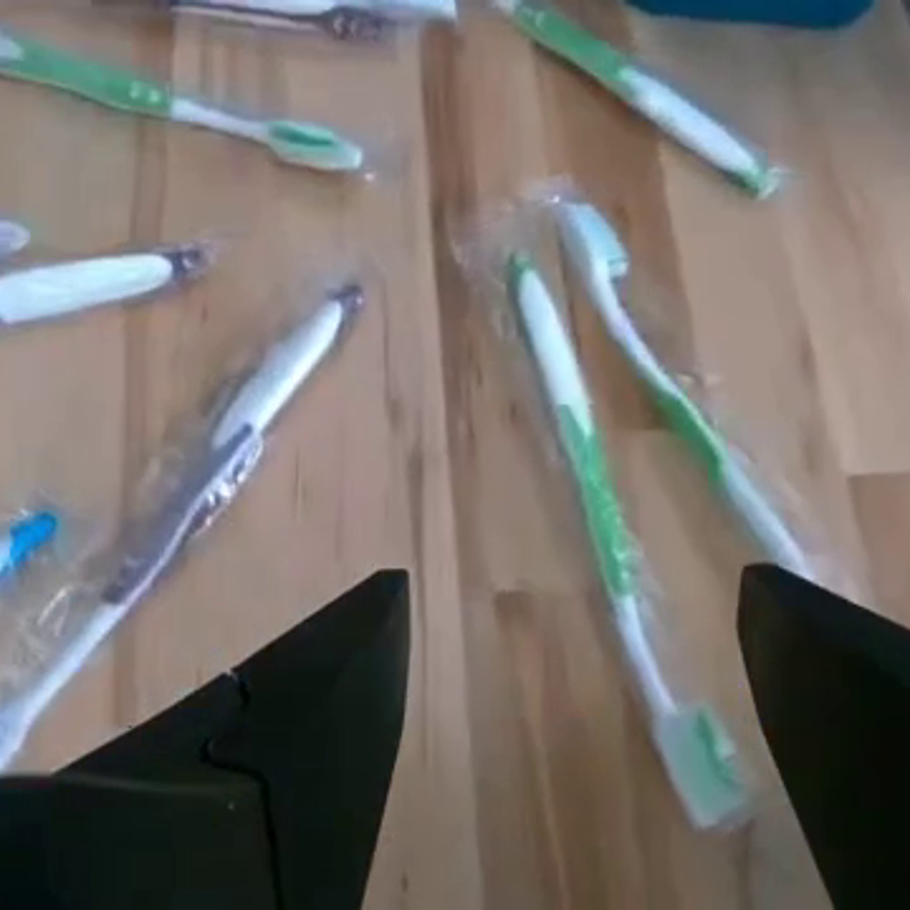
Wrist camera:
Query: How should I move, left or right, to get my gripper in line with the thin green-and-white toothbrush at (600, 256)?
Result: Right.
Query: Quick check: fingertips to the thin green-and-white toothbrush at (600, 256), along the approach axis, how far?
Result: 0.19 meters.
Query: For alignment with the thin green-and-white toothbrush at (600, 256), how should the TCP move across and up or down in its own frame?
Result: 0.02 meters right, 0.02 meters up.
